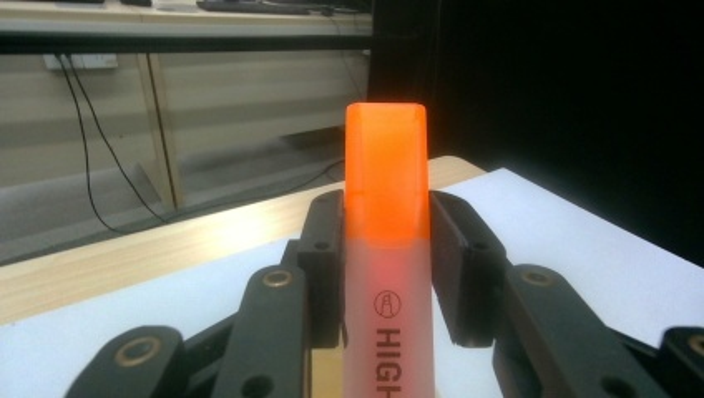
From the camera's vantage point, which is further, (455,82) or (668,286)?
(455,82)

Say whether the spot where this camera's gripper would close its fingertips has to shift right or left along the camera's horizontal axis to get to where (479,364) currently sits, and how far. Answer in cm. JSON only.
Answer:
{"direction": "right", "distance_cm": 8.8}

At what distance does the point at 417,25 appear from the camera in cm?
129.6

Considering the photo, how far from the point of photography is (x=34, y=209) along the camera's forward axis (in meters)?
1.390

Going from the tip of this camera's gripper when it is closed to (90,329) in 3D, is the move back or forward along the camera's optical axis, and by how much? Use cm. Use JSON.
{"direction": "forward", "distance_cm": 15.1}

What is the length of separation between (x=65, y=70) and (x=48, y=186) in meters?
0.743

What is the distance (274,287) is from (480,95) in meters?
1.178

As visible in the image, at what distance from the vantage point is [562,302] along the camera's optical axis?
0.201ft

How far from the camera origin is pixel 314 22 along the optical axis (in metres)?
1.270

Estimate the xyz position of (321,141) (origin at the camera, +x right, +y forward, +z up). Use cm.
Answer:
(-19.1, 220.8, 35.2)

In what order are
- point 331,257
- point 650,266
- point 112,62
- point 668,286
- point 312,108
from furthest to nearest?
1. point 312,108
2. point 112,62
3. point 650,266
4. point 668,286
5. point 331,257

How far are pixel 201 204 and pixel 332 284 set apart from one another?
1.617 meters

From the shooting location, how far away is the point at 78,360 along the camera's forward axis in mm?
243

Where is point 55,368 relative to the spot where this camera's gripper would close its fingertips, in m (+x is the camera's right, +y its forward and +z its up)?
(-0.206, 0.124, -0.105)

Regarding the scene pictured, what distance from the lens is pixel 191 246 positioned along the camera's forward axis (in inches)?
15.06

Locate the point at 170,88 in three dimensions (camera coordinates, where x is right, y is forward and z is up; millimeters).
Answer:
(-637, 1252, 387)

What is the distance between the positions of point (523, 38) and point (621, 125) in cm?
33.8

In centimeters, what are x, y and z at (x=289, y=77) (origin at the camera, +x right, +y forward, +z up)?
(-26.4, 151.4, 51.5)

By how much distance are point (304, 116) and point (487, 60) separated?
2.850 ft

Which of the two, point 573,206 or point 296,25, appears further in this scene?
point 296,25

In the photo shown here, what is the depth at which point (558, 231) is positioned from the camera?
446mm

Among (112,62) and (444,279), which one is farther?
(112,62)

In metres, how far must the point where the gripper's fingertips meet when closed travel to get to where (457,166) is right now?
0.534

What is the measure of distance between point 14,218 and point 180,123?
718mm

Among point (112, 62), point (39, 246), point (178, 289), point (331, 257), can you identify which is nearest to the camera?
point (331, 257)

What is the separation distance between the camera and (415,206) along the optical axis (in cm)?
8.7

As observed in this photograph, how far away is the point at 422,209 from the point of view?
0.287 ft
